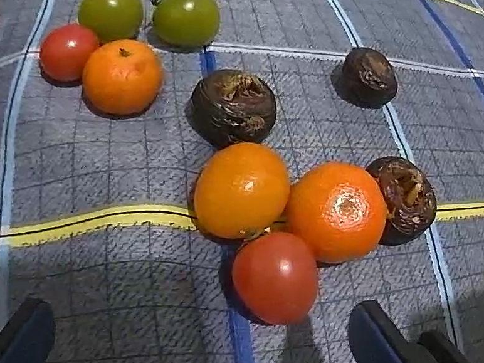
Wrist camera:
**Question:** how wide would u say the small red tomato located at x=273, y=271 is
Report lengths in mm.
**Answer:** It measures about 30 mm.

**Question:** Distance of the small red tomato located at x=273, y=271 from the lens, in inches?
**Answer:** About 4.8 in from the camera.

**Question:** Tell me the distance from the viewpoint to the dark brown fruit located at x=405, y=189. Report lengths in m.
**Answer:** Around 0.149 m.

